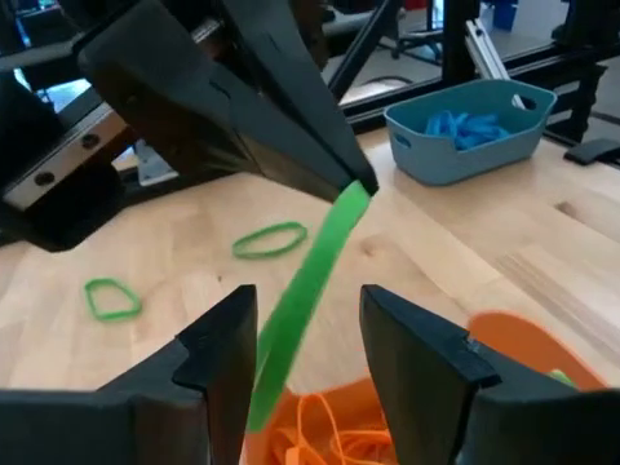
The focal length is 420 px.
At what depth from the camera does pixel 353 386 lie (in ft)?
0.73

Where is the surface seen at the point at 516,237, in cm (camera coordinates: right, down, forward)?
(16.8, 0.4, 35.8)

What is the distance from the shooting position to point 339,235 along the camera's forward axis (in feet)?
0.32

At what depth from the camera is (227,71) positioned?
0.374 ft

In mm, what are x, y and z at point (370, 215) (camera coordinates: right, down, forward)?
(57, -17, 412)

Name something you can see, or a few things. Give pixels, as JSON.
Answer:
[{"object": "green rubber band", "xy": [302, 300]}]

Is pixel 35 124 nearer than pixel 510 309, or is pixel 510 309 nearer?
pixel 35 124

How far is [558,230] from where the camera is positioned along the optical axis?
1.173 ft

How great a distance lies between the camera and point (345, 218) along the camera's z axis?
9.8cm

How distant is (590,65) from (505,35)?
10.556 feet

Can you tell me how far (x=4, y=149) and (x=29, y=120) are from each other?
0.01 metres

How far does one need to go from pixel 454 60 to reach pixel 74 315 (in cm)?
53.7

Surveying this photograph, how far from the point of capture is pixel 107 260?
0.41 metres

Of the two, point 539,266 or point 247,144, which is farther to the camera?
point 539,266

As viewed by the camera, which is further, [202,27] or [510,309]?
[510,309]

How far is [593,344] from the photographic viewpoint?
10.57 inches

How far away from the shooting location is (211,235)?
41.9cm

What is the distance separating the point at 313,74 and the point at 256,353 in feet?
0.24
